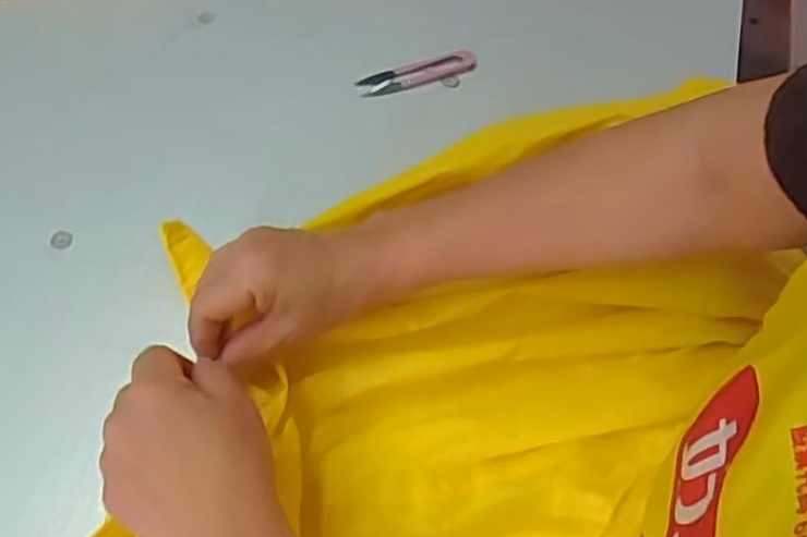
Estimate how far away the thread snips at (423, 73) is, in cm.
62.2
